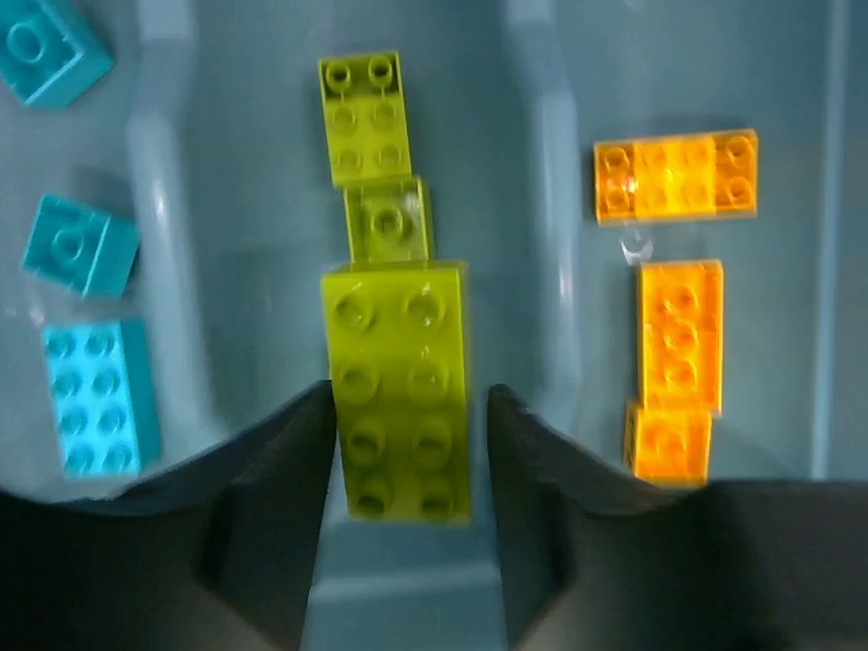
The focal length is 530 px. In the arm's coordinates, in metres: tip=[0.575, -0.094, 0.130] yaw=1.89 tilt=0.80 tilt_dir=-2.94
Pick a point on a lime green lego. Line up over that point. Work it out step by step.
Lime green lego: pixel (396, 319)
Going straight down, the gripper lands at: (408, 394)
Offset right in the image ≈ -0.004 m
Offset up in the image ≈ 0.022 m
Image right, in the arm's axes = (cos(yaw), sin(yaw)) = (cos(1.89), sin(1.89)) = (-0.314, 0.949)
Image up, in the arm's axes = (-sin(yaw), cos(yaw)) = (-0.949, -0.314)
Move = offset right × image right + offset up × image up = -0.004 × (-0.314, 0.949) + 0.022 × (-0.949, -0.314) = (-0.020, -0.011) m
Goal = tip + move = (0.575, -0.094) + (-0.020, -0.011) = (0.555, -0.105) m
Distance to move = √((-0.020)² + (-0.011)²) = 0.023 m
Lined up to begin with (within 0.02 m)? 0.023 ≥ 0.02, so no
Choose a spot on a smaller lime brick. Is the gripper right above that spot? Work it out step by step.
Smaller lime brick: pixel (387, 210)
Going straight down, the gripper lands at: (408, 394)
Offset right in the image ≈ -0.004 m
Offset up in the image ≈ 0.059 m
Image right, in the arm's axes = (cos(yaw), sin(yaw)) = (cos(1.89), sin(1.89)) = (-0.314, 0.949)
Image up, in the arm's axes = (-sin(yaw), cos(yaw)) = (-0.949, -0.314)
Move = offset right × image right + offset up × image up = -0.004 × (-0.314, 0.949) + 0.059 × (-0.949, -0.314) = (-0.055, -0.022) m
Goal = tip + move = (0.575, -0.094) + (-0.055, -0.022) = (0.520, -0.116) m
Distance to move = √((-0.055)² + (-0.022)²) = 0.059 m
Lined up (within 0.02 m)? 0.059 ≥ 0.02, so no
